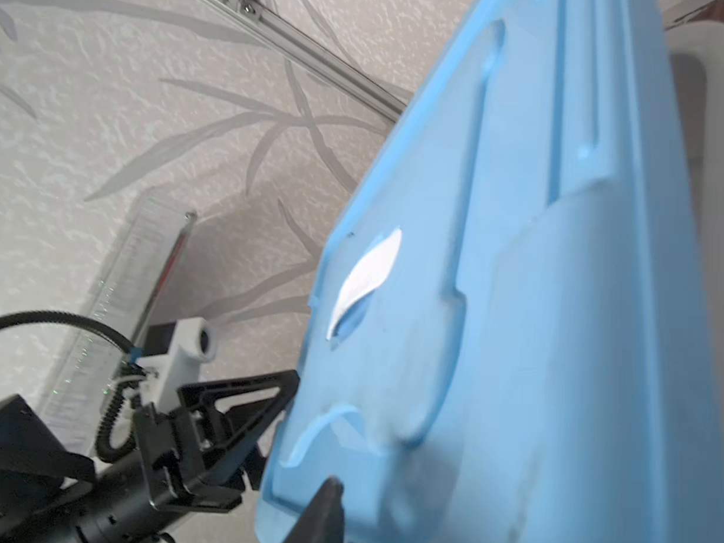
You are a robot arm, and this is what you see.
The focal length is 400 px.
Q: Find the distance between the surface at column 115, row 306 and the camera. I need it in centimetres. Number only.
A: 60.0
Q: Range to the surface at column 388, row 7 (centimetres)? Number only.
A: 54.7
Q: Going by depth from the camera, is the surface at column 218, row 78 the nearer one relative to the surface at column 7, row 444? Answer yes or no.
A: no
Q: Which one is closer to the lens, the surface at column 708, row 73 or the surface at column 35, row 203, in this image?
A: surface at column 708, row 73
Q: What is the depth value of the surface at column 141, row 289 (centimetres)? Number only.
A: 60.3
